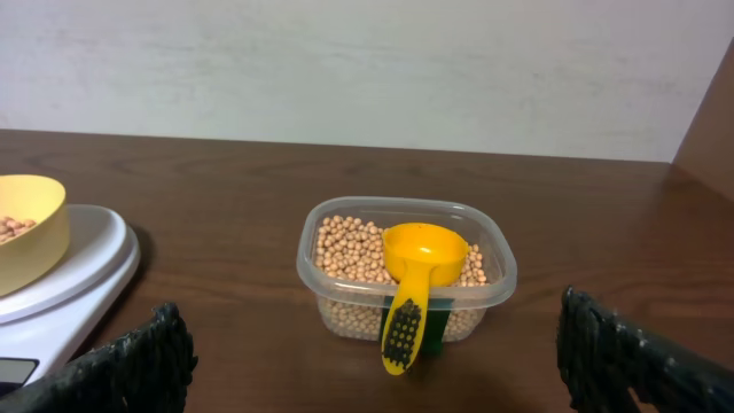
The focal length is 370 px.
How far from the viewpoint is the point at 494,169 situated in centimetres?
58.2

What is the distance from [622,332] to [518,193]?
1.584 ft

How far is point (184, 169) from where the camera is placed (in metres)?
0.515

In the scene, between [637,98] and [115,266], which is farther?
[637,98]

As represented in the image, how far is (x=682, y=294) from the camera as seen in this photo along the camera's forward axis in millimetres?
365

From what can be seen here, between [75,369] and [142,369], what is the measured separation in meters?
0.013

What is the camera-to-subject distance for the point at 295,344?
0.287 metres

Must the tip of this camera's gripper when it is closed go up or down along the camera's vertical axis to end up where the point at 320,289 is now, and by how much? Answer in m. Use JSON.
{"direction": "down", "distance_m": 0.022}

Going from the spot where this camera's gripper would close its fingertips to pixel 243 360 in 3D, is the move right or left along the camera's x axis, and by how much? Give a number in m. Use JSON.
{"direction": "left", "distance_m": 0.088}

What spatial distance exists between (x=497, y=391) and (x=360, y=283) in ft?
0.422

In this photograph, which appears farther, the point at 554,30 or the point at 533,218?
the point at 554,30

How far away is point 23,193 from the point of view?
1.007 feet

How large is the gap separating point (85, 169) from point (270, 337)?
397mm

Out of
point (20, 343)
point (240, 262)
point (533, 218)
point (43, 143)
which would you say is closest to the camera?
point (20, 343)

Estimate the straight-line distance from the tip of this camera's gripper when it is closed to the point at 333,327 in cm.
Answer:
20.2

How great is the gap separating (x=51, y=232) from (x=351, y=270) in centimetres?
22.2

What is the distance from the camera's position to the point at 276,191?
483 mm

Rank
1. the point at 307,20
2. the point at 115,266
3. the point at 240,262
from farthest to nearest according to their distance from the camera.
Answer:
the point at 307,20 > the point at 240,262 > the point at 115,266

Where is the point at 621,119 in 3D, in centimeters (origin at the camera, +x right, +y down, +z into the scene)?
(41.9, -13.7, 60.0)

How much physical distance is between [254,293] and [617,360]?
0.302m

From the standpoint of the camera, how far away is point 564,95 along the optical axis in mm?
578

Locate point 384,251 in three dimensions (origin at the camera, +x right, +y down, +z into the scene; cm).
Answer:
(1.6, 3.6, 28.5)

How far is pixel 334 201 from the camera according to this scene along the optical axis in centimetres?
32.7

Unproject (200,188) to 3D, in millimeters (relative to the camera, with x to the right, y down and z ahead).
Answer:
(-208, -20, 474)

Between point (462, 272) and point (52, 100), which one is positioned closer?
point (462, 272)

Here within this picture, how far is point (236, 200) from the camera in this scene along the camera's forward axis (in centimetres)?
45.8

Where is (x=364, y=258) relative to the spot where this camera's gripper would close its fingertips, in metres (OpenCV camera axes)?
(0.001, 0.009, 0.205)
